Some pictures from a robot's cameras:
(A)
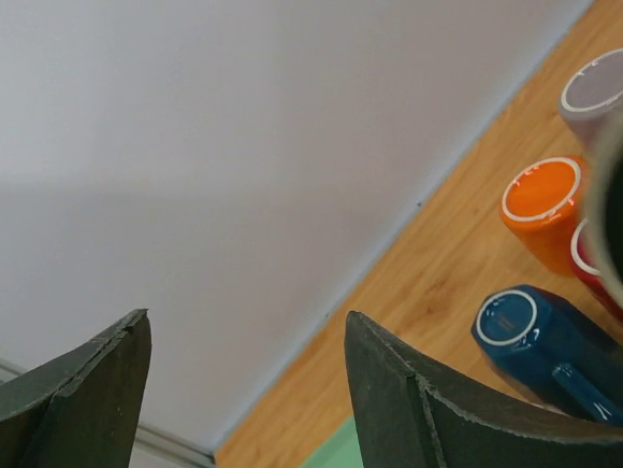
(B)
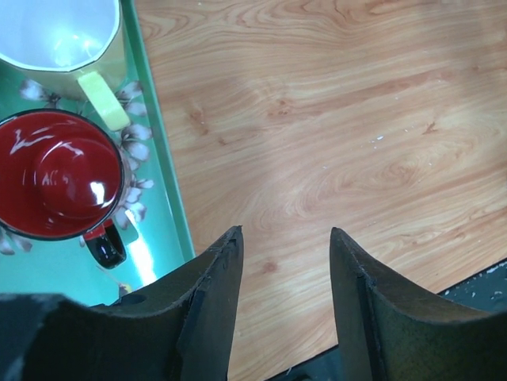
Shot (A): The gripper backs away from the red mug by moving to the left.
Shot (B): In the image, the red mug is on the left.
